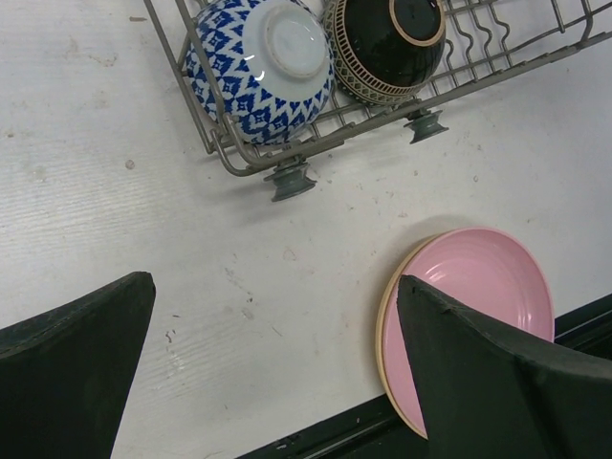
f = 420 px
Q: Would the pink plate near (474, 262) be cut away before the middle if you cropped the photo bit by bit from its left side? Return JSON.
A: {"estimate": "no"}
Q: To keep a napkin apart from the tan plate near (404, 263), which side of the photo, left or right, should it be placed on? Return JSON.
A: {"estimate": "left"}
